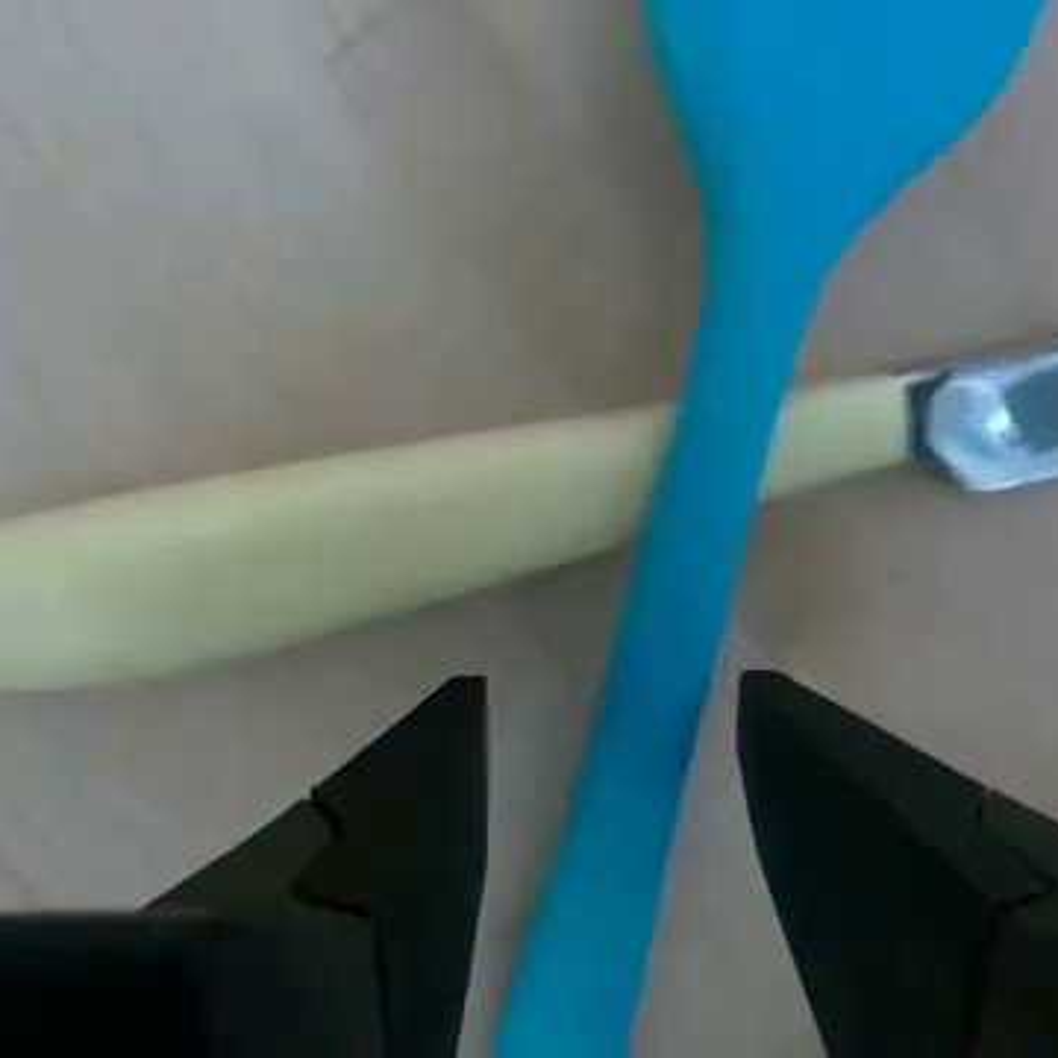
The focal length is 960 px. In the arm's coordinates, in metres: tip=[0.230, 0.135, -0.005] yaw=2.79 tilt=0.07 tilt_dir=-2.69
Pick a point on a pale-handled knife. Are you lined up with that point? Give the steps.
Pale-handled knife: at (154, 583)
Spot straight below the gripper: (606, 706)
Gap right in the image ≈ -0.047 m
Gap up in the image ≈ 0.018 m
Image right, in the arm's axes = (cos(yaw), sin(yaw)) = (cos(2.79), sin(2.79)) = (-0.939, 0.344)
Image up, in the arm's axes = (-sin(yaw), cos(yaw)) = (-0.344, -0.939)
Move = gap right × image right + gap up × image up = -0.047 × (-0.939, 0.344) + 0.018 × (-0.344, -0.939) = (0.038, -0.033) m
Goal = tip + move = (0.230, 0.135) + (0.038, -0.033) = (0.268, 0.102) m
Length of the move = √(0.038² + (-0.033)²) = 0.050 m
Lined up (within 0.02 m)? 0.050 ≥ 0.02, so no
